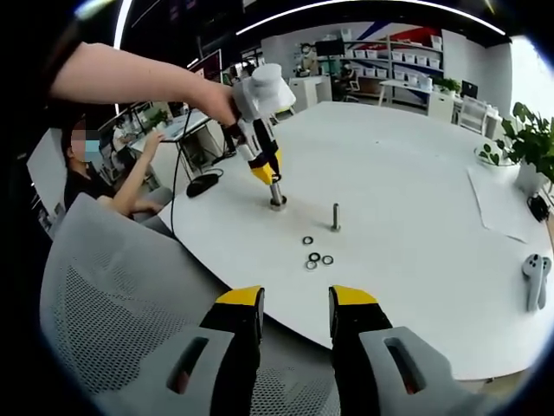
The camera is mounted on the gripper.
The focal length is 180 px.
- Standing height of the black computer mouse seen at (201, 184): 1.1 inches
